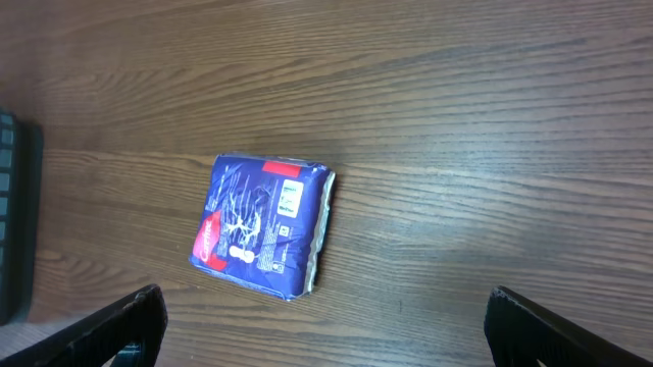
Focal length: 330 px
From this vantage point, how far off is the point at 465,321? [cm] Approximately 29.2cm.
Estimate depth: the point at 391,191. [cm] Approximately 32.9cm.
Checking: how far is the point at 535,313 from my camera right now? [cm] Approximately 7.4cm.
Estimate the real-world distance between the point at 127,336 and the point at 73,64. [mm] Approximately 639mm.
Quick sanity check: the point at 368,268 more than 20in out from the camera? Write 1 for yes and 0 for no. 0
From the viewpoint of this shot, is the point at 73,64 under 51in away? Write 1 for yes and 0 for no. 1
